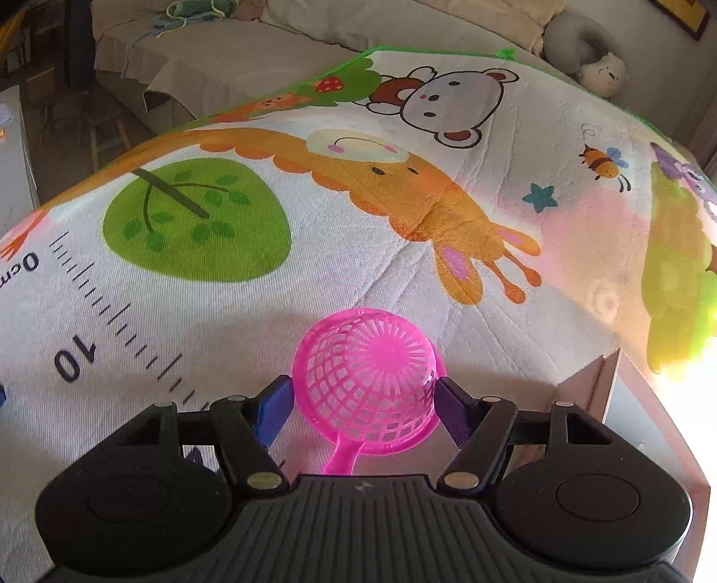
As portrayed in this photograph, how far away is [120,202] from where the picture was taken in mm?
207

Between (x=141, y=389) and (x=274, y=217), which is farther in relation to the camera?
(x=274, y=217)

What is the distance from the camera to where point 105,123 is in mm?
783

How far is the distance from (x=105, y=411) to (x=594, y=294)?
43.9cm

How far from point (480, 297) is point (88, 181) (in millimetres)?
376

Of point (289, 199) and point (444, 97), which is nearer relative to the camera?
point (289, 199)

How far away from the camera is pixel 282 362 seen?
180 mm

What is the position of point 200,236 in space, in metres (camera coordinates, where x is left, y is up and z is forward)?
(0.114, 0.046, 0.212)

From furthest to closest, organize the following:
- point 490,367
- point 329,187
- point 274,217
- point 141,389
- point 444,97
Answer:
point 444,97 > point 329,187 > point 274,217 > point 490,367 > point 141,389

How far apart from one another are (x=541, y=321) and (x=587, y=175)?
22.4 cm

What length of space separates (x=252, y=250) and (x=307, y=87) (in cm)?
53.2

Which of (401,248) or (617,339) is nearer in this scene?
(401,248)

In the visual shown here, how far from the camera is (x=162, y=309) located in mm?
173

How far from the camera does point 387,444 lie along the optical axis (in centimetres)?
12.2

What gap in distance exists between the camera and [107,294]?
0.538 feet

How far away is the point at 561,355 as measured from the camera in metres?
0.251

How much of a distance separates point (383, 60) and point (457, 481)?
0.738m

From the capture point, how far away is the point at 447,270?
0.261m

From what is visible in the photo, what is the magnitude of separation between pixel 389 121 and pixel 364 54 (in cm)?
25.6

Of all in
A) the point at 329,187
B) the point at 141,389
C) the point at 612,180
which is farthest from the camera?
the point at 612,180

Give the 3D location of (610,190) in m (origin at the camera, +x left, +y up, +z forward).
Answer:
(-0.303, 0.137, 0.310)

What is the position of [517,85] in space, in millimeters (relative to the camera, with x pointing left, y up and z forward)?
(-251, 351, 415)

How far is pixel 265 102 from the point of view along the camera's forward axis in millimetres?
542
